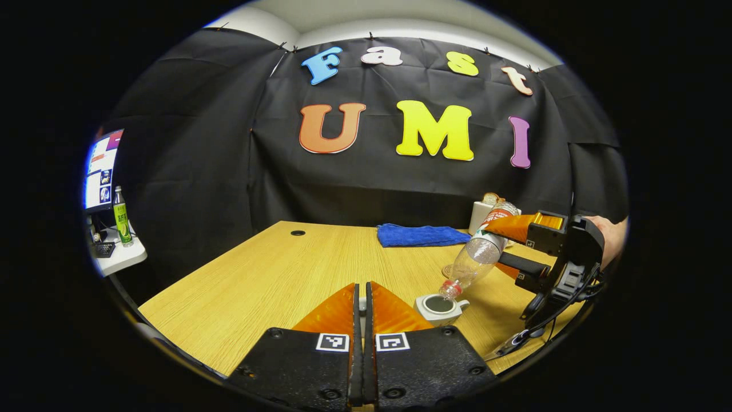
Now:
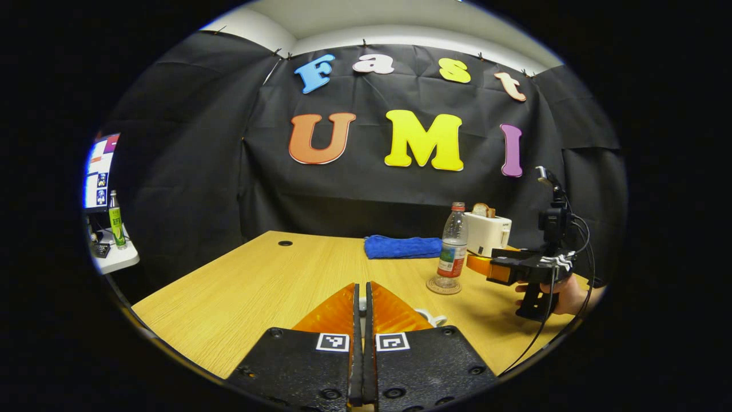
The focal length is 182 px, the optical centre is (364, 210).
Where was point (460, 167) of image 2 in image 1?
[470, 157]
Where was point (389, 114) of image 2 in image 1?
[399, 104]
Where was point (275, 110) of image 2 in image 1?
[283, 101]
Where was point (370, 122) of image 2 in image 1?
[381, 112]
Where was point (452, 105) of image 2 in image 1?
[461, 97]
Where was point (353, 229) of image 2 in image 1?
[366, 217]
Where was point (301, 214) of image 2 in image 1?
[312, 203]
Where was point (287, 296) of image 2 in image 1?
[305, 286]
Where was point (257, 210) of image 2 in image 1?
[268, 200]
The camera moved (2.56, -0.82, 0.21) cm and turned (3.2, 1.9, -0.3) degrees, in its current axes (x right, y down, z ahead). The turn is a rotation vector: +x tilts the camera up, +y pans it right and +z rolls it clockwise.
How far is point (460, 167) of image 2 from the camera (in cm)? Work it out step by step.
Same point in image 1: (470, 157)
Lens distortion: too large to triangulate
Depth by eye ~ 69.2 cm
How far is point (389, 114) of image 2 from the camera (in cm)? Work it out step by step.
Same point in image 1: (399, 104)
Lens distortion: too large to triangulate
Depth by eye ~ 71.1 cm
